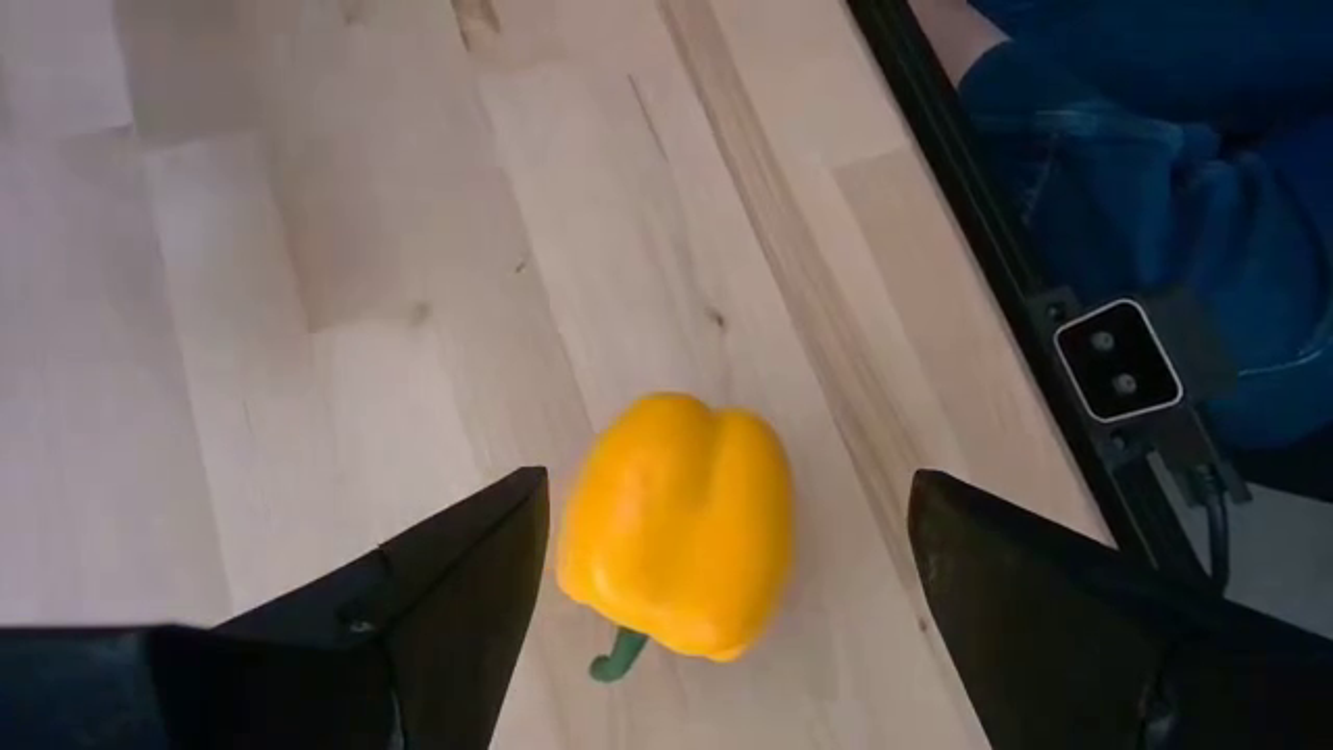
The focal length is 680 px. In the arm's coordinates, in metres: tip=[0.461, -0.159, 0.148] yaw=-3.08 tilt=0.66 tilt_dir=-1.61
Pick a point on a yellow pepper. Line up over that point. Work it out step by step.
Yellow pepper: pixel (673, 561)
Spot straight below the gripper: (685, 539)
Gap right in the picture ≈ -0.003 m
Gap up in the picture ≈ -0.007 m
Picture right, in the arm's axes = (cos(yaw), sin(yaw)) = (cos(-3.08), sin(-3.08)) = (-0.998, -0.062)
Picture up, in the arm's axes = (-sin(yaw), cos(yaw)) = (0.062, -0.998)
Move = gap right × picture right + gap up × picture up = -0.003 × (-0.998, -0.062) + (-0.007) × (0.062, -0.998) = (0.003, 0.007) m
Target = tip + move = (0.461, -0.159) + (0.003, 0.007) = (0.464, -0.152) m
Length of the move = √(0.003² + 0.007²) = 0.008 m
Lined up already (within 0.02 m)? 0.008 < 0.02, so yes
